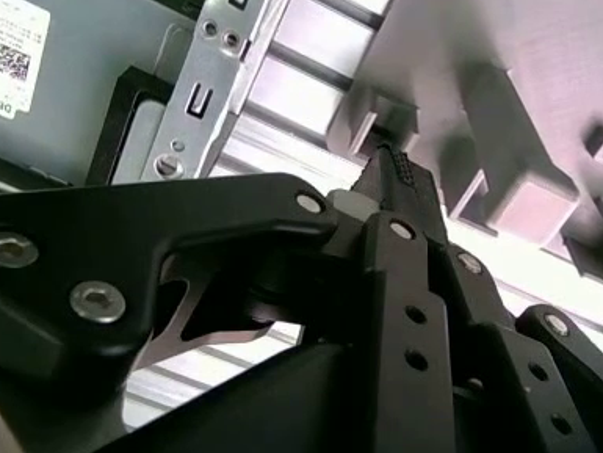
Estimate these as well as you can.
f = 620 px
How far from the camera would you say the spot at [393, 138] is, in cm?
35 centimeters
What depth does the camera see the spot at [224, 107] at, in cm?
20 centimeters
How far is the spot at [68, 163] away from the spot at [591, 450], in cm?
20 centimeters
